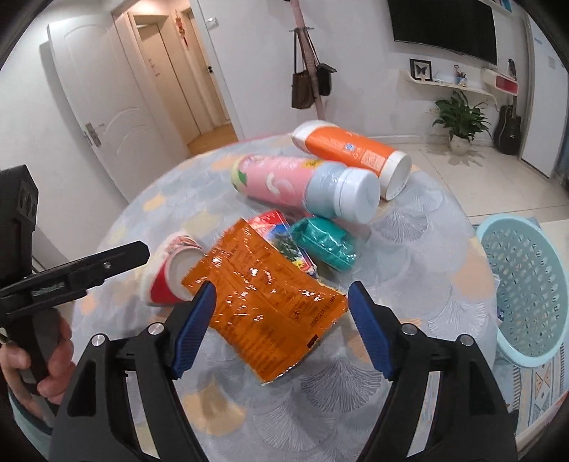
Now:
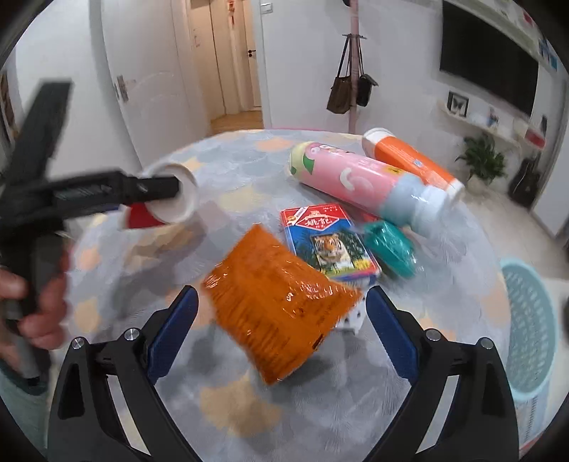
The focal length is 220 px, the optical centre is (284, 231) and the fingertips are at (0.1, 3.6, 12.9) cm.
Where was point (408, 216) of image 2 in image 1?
[331, 207]
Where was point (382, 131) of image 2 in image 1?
[312, 124]
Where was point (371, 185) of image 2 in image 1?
[291, 185]
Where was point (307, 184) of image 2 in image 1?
[251, 196]
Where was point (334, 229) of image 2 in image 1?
[269, 237]
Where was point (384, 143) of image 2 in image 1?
[313, 136]
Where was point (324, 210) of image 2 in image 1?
[262, 220]
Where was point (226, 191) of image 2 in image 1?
[186, 219]
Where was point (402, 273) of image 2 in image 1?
[338, 266]
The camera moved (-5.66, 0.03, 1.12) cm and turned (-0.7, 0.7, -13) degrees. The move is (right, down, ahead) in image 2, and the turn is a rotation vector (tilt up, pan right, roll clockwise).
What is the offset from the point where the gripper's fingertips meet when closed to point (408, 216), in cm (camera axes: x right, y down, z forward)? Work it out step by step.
In image 1: (331, 207)
Lens distortion: too large to triangulate
Depth by eye ≈ 14.1 cm
Right of the camera ≈ 9.0 cm
Down from the camera ≈ -1.0 cm
Offset = (right, down, depth) - fingertips = (9.0, -1.0, 14.1) - (0.1, 3.6, 12.9) = (8.9, -4.6, 1.2) cm
Between the fingers? no
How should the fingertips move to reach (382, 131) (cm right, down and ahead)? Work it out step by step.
In image 1: (312, 124)
Lens distortion: too large to triangulate
Depth by eye ≈ 21.7 cm
Right of the camera ≈ 11.4 cm
Down from the camera ≈ -11.5 cm
Offset = (right, down, depth) - fingertips = (11.4, -11.5, 21.7) - (0.1, 3.6, 12.9) = (11.3, -15.1, 8.8) cm
Between the fingers? no
